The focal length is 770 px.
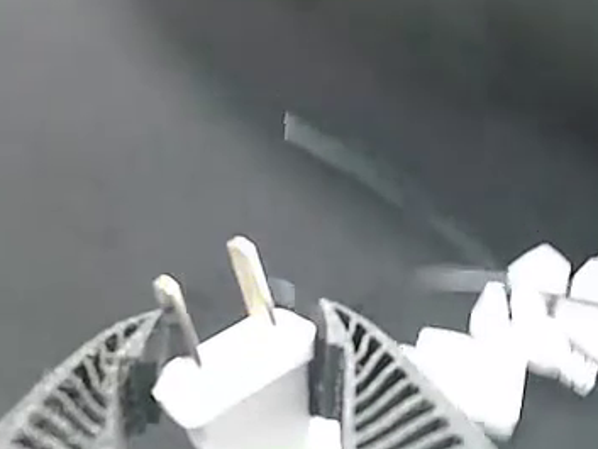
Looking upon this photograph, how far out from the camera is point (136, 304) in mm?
381

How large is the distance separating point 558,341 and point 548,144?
6.15 inches

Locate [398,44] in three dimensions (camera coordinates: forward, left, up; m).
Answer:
(0.511, -0.066, 0.119)

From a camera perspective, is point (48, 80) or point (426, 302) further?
point (48, 80)

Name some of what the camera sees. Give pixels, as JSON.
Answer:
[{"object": "white two-prong plug", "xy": [241, 397]}]

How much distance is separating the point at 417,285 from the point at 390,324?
0.097ft

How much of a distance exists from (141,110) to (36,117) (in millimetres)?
65

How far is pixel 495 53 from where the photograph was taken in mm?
467

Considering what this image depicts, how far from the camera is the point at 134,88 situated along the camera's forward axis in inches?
19.85

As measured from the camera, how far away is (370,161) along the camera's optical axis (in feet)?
1.505

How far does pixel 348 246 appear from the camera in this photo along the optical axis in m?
0.412

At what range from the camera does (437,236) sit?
1.372 ft

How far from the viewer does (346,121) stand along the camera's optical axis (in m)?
0.485

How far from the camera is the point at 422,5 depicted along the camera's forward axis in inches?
18.87

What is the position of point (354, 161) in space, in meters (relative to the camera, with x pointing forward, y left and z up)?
(0.458, -0.033, 0.037)

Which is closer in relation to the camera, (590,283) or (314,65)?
(590,283)

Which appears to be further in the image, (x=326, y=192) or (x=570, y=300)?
(x=326, y=192)

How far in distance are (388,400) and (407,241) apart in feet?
1.020
